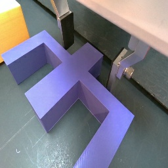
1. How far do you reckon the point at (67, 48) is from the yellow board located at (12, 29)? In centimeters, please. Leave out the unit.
8.4
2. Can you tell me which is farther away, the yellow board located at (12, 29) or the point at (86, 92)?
yellow board located at (12, 29)
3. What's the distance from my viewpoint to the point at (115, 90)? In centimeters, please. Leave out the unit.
15.2
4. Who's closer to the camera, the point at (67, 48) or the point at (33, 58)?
point at (33, 58)
